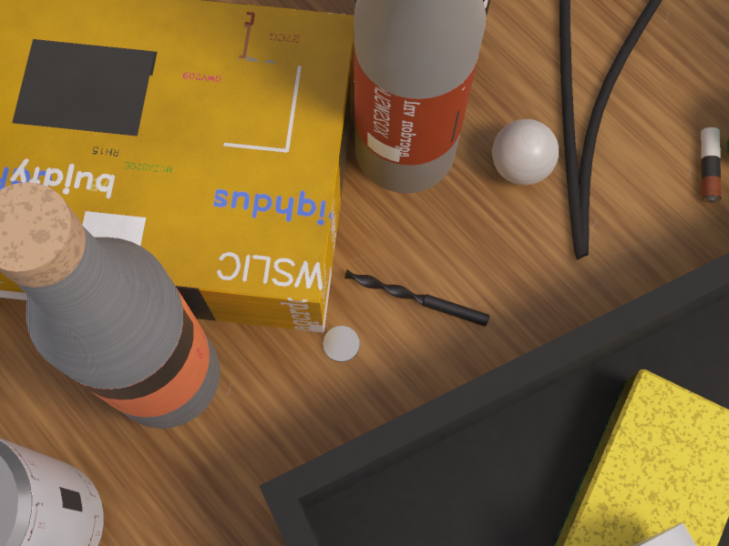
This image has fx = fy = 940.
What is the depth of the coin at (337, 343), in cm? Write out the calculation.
Physical size ≈ 2.0 cm
Endpoints: (323, 343), (359, 343)
Size in pixels = 359 − 323 = 36 px
Distance from the camera = focal length × physical size ÷ size in pixels = 940 × 2.0 ÷ 36 = 52.2 cm
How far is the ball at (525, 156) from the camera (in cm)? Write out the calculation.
Physical size ≈ 3.6 cm
Endpoints: (525, 119), (525, 185)
Size in pixels = 185 − 119 = 66 px
Distance from the camera = focal length × physical size ÷ size in pixels = 940 × 3.6 ÷ 66 = 51.3 cm
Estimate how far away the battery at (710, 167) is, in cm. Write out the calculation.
Physical size ≈ 4.6 cm
Endpoints: (710, 127), (711, 202)
Size in pixels = √((711 − 710)² + (202 − 127)²) = 75 px
Distance from the camera = focal length × physical size ÷ size in pixels = 940 × 4.6 ÷ 75 = 57.7 cm
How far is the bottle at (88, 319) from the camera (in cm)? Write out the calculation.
Physical size ≈ 5.8 cm
Endpoints: (56, 367), (140, 245)
Size in pixels = √((140 − 56)² + (367 − 245)²) = 148 px
Distance from the camera = focal length × physical size ÷ size in pixels = 940 × 5.8 ÷ 148 = 36.8 cm
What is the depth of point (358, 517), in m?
0.491
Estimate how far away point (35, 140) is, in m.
0.491
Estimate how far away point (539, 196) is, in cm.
55.0
